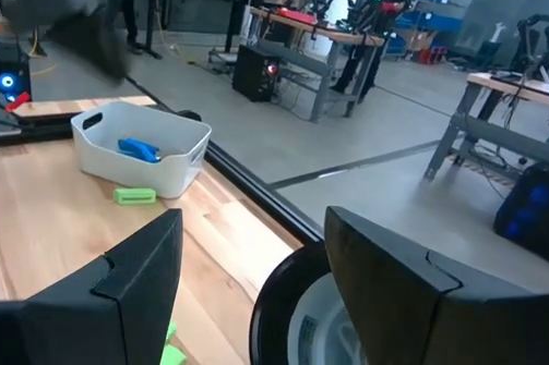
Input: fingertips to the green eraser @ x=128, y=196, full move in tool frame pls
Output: left by 0.152 m / down by 0.163 m / forward by 0.362 m
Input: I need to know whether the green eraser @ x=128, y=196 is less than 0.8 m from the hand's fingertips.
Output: yep
